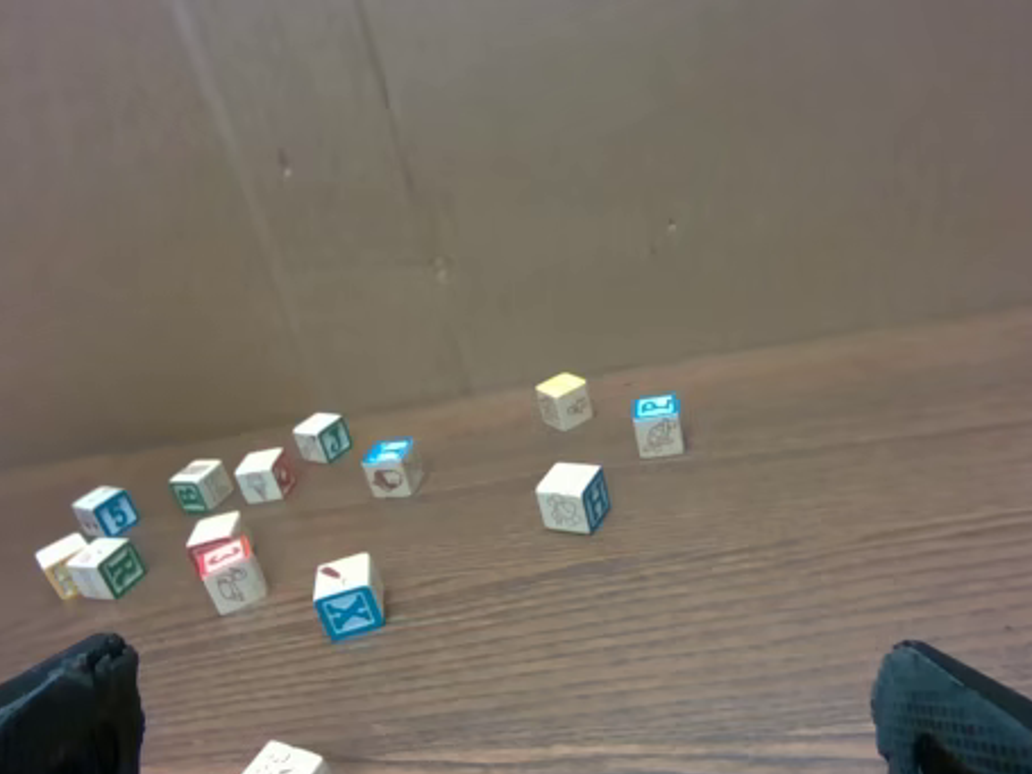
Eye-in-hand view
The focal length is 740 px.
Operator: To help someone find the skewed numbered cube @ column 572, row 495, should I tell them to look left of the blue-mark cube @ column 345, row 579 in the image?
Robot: no
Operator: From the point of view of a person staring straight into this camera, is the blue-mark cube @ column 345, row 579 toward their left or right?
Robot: right
